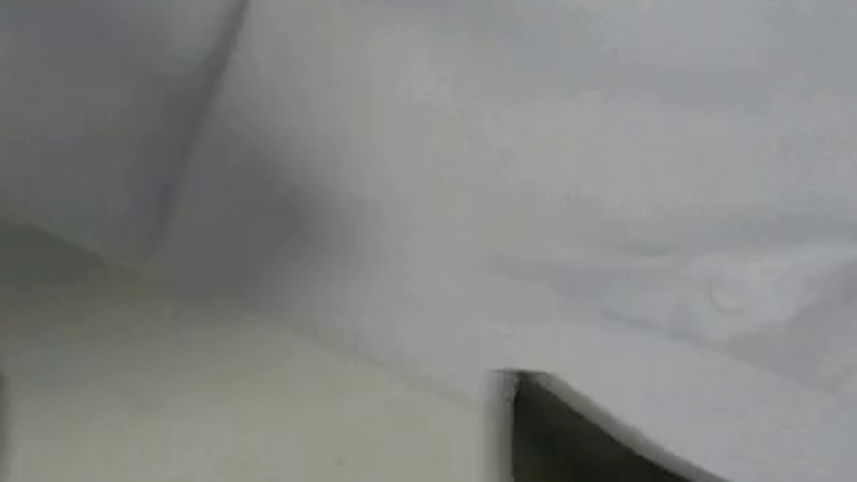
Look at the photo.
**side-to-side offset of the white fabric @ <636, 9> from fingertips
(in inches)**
For the white fabric @ <636, 9>: 2.6 inches to the right.

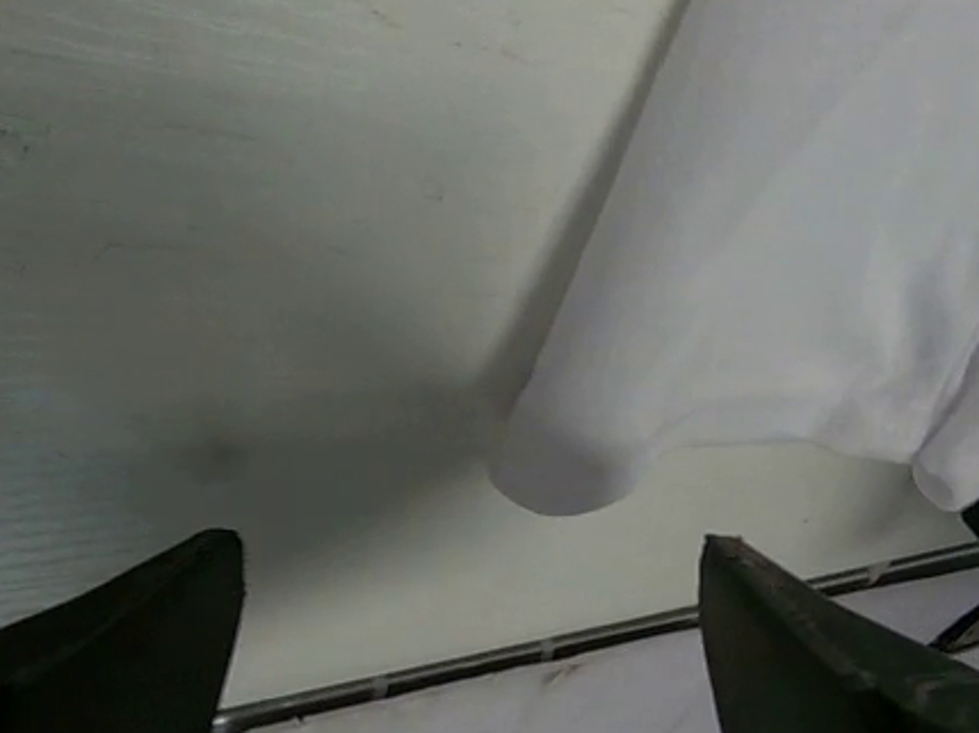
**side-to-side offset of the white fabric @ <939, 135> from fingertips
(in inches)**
For the white fabric @ <939, 135>: 3.5 inches to the right.

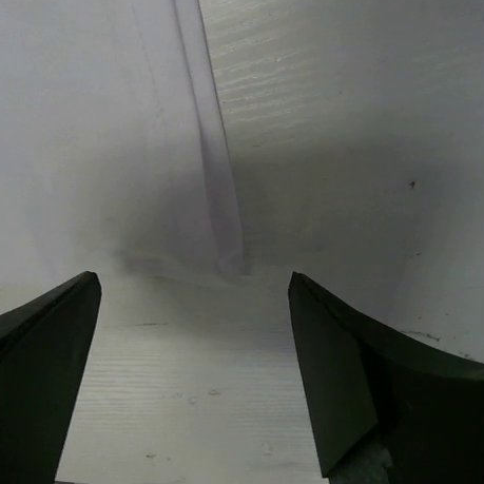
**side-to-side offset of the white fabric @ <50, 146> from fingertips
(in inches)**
For the white fabric @ <50, 146>: 2.0 inches to the left.

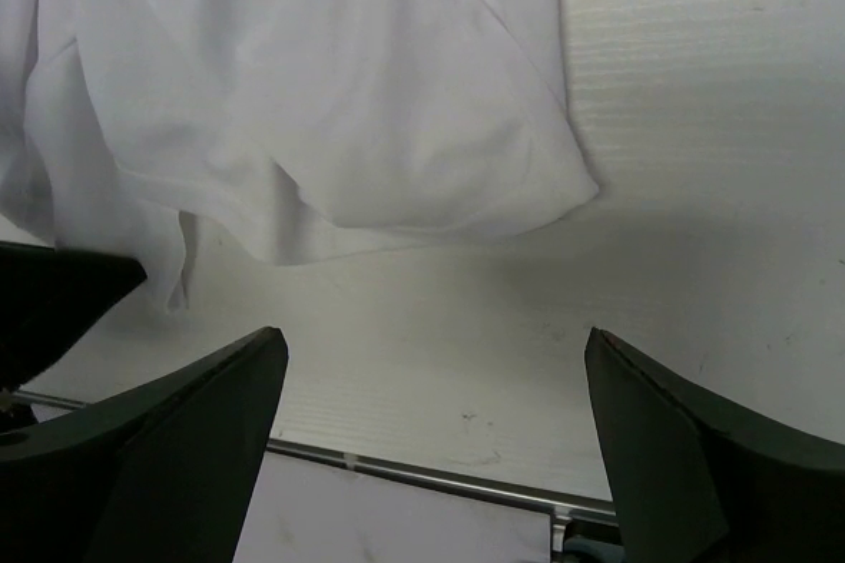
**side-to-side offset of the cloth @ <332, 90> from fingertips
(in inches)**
For the cloth @ <332, 90>: 1.8 inches to the left.

